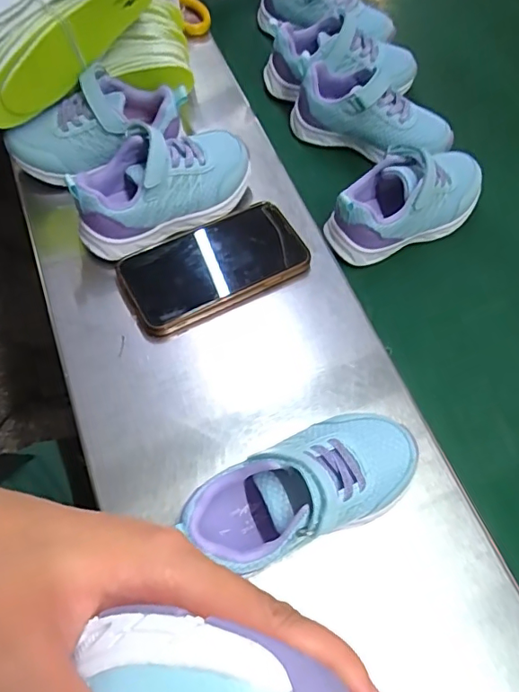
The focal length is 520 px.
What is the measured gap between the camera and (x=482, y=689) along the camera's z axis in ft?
1.03

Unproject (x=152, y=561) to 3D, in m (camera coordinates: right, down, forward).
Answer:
(-0.033, 0.066, 0.158)

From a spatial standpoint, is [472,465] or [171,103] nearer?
[472,465]

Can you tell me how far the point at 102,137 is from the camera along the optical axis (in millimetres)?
452

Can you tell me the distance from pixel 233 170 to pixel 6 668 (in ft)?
1.31

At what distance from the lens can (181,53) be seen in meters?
0.47

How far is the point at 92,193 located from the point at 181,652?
0.34 metres

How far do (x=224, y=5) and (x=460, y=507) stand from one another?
26.18 inches

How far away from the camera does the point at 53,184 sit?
0.47m

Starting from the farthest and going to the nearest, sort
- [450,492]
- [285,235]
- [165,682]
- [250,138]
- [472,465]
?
[250,138] > [285,235] > [472,465] > [450,492] > [165,682]

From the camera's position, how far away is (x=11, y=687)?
0.392 feet

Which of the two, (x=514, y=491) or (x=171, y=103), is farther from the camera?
(x=171, y=103)

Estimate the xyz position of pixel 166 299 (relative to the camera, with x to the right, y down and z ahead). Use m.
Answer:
(-0.074, -0.037, 0.414)

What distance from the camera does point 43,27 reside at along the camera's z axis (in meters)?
0.39

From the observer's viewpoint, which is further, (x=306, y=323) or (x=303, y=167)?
(x=303, y=167)

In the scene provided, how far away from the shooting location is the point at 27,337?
120.3 cm

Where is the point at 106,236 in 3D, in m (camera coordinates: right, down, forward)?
(-0.123, -0.088, 0.417)

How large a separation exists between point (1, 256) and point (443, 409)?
118.6 centimetres

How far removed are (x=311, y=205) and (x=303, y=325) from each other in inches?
8.97

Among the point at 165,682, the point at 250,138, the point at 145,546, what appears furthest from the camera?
the point at 250,138

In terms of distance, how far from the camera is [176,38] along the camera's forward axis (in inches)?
18.99

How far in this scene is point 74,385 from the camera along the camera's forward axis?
0.38 m

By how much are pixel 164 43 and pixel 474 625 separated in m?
0.52
